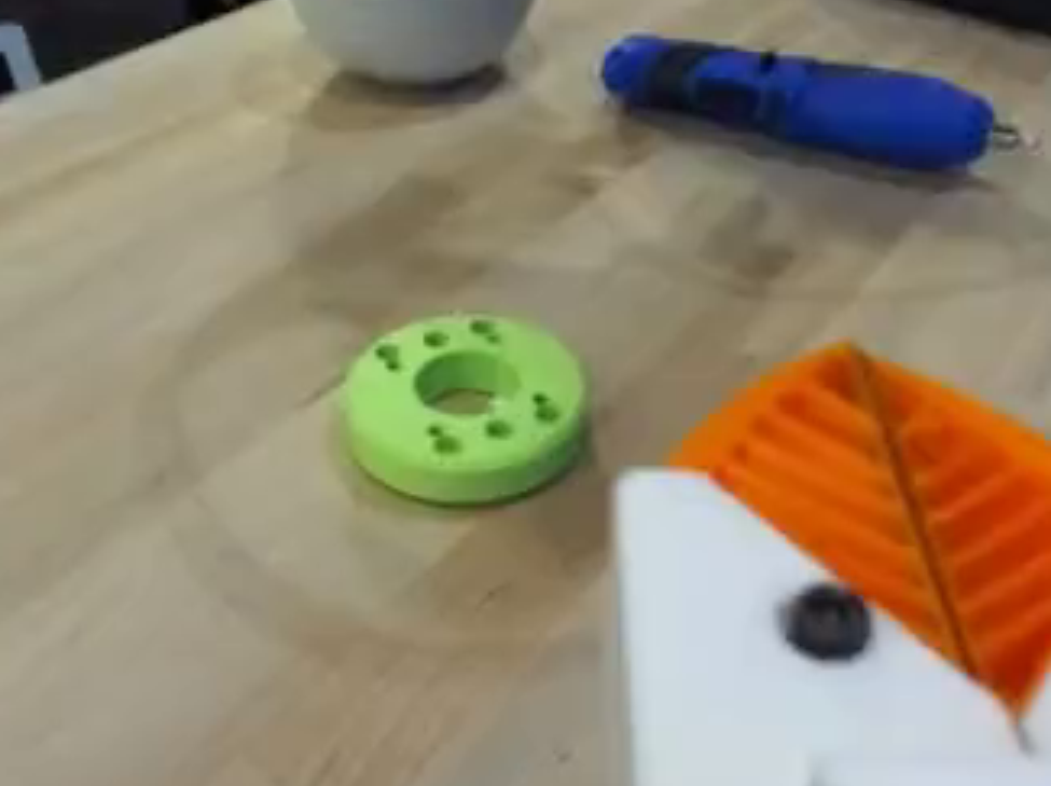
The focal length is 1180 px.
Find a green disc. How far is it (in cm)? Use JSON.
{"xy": [467, 386], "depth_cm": 44.9}
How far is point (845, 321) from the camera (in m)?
0.501
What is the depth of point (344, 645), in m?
0.357
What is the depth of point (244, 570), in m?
0.379
